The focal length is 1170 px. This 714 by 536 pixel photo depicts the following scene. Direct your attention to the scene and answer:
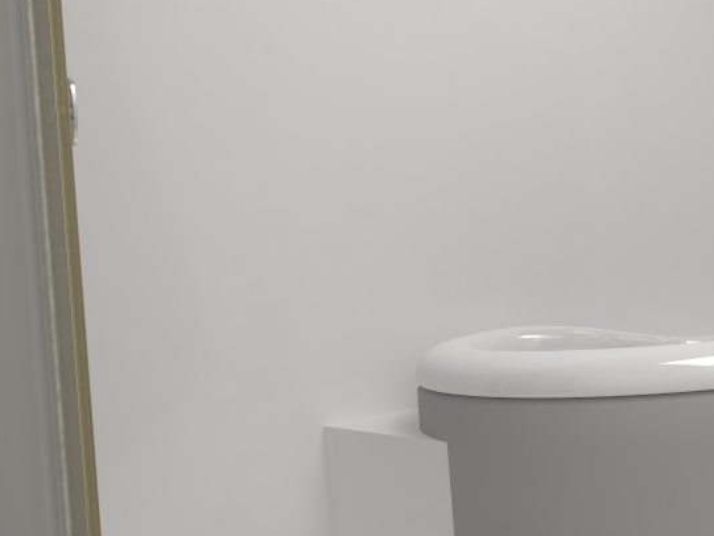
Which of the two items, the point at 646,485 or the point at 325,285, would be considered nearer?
the point at 646,485

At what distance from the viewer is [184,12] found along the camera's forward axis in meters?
2.46

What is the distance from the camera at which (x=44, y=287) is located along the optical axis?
6.66 ft

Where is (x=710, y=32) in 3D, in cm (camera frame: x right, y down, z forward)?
(105, -70, 337)

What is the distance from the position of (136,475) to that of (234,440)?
22cm

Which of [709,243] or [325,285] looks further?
[709,243]

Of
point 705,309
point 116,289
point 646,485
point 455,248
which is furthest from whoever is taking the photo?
point 705,309

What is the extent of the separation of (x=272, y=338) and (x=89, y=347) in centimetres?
40

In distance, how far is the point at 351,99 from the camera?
8.78ft

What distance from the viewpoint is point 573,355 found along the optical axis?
203 cm

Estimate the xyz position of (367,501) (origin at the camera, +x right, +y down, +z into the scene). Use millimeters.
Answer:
(24, 485, 2478)

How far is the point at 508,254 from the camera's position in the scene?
291 cm

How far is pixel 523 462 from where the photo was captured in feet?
6.75

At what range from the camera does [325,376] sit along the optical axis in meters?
2.62

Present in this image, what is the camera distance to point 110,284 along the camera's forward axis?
7.74 feet

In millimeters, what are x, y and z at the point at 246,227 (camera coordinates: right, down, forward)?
(-233, -87, 2523)

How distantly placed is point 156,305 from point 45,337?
399 millimetres

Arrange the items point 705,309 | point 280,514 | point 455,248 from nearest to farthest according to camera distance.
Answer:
point 280,514, point 455,248, point 705,309

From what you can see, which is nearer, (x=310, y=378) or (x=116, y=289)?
(x=116, y=289)

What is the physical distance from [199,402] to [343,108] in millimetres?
728

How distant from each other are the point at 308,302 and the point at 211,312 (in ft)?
0.75

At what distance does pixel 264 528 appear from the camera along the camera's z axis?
2.52 meters

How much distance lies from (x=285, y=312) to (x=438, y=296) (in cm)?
41
